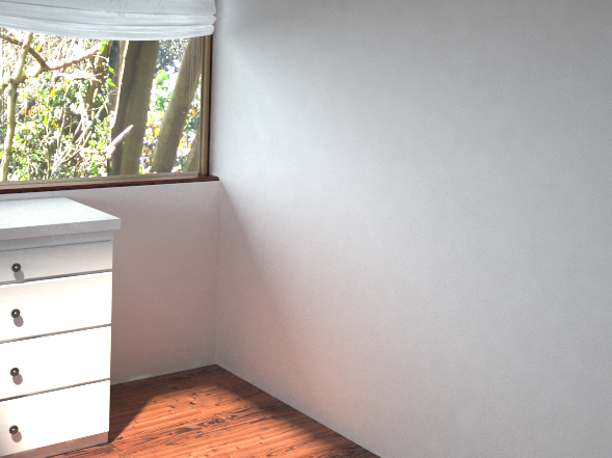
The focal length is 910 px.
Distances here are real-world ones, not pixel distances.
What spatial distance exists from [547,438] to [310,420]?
1.26 meters

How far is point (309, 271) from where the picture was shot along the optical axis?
12.7 feet

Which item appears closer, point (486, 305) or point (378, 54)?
point (486, 305)

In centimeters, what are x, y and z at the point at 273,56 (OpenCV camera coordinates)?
(-14, -76, 396)

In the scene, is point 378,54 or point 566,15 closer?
point 566,15

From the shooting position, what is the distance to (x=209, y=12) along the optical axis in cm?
422

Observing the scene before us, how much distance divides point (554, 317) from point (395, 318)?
751 mm

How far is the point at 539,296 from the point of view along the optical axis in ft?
9.48

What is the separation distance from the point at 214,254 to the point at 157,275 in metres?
0.31

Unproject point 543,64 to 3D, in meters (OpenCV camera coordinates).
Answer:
(0.74, -0.51, 2.78)

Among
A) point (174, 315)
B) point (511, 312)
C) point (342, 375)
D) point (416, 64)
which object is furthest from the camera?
point (174, 315)

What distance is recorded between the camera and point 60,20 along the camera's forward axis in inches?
150

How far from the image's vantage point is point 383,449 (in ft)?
11.8

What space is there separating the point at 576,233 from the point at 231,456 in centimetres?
161

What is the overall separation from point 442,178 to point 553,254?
529mm

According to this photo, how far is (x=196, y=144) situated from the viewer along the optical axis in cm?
438

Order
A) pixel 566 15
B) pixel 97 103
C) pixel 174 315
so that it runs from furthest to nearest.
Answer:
pixel 174 315 > pixel 97 103 > pixel 566 15

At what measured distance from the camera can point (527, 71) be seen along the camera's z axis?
2830 millimetres

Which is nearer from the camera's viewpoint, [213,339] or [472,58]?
[472,58]

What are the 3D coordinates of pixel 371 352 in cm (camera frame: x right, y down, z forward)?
(25, 47, 359)

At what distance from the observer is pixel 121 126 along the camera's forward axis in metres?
4.18

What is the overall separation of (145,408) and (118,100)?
137cm

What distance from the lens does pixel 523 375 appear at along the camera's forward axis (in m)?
2.98
